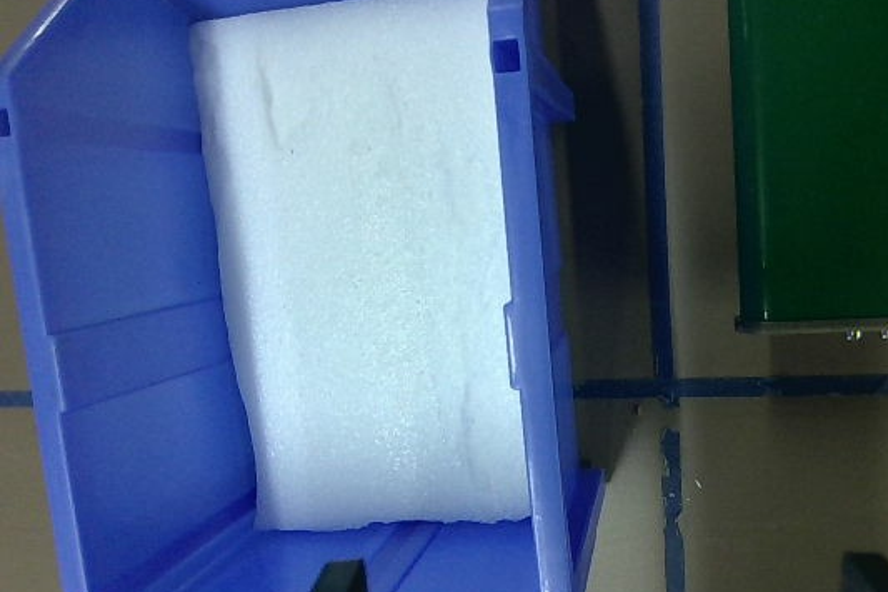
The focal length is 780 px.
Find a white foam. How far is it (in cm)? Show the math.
Position in the image: (350, 112)
Endpoints: (338, 4), (380, 520)
Span in the image = sqrt((380 - 338)**2 + (520 - 4)**2) = 518 px
True span ~ 25.3 cm
Distance = focal length * true span / span in the image = 780 * 25.3 / 518 = 38.1 cm
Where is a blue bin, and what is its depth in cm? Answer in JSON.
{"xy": [179, 591], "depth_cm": 34.9}
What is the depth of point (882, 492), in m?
0.39
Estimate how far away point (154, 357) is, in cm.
34.9
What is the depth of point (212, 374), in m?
0.39
